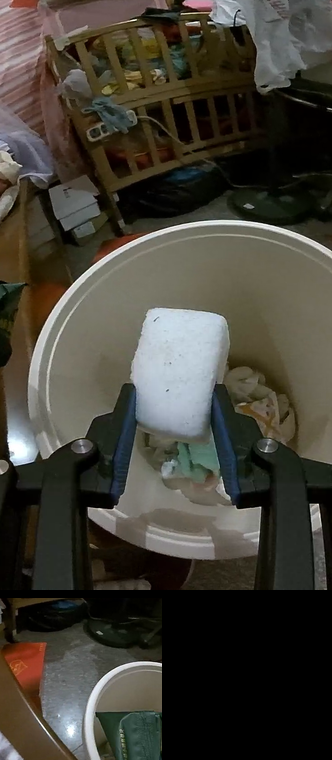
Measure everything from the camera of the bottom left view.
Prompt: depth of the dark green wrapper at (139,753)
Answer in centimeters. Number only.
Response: 9.1

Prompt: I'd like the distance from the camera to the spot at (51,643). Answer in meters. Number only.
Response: 1.017

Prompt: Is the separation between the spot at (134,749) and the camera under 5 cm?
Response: no

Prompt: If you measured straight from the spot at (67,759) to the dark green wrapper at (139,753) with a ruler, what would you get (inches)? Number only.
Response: 3.9

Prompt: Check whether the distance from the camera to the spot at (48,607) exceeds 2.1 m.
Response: no

